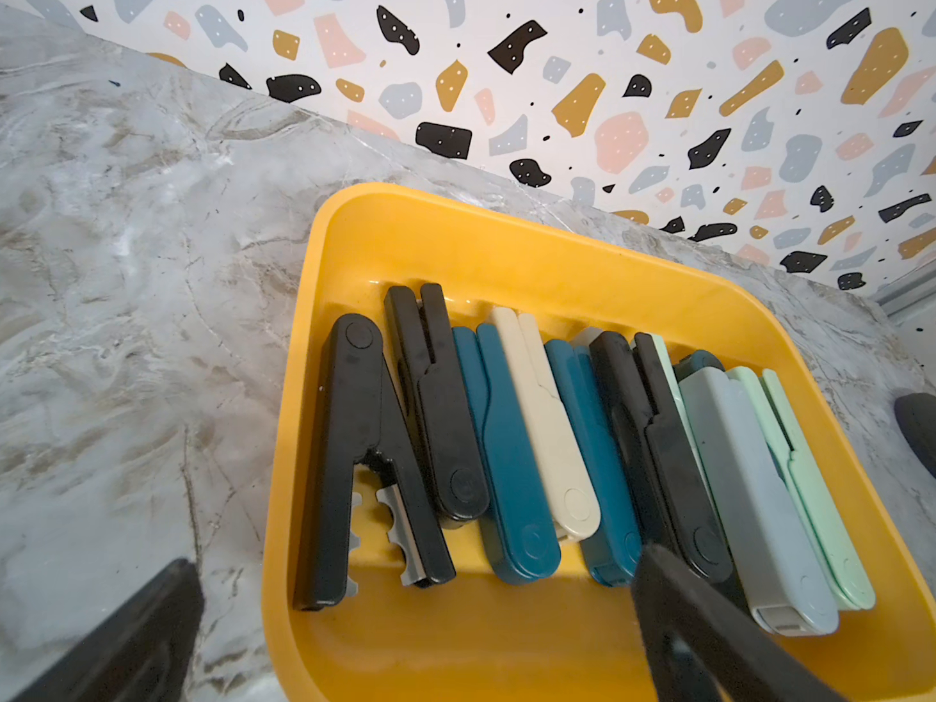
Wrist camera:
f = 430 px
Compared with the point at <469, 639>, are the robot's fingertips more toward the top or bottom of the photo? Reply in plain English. The robot's fingertips are closer to the top edge than the point at <469, 639>.
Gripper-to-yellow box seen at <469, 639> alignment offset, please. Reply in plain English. About 30 mm right and 130 mm down.
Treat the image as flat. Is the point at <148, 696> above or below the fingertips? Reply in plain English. The point at <148, 696> appears below the fingertips in the image.
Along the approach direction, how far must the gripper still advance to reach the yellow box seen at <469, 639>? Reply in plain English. Roughly 61 mm ahead of the tips.
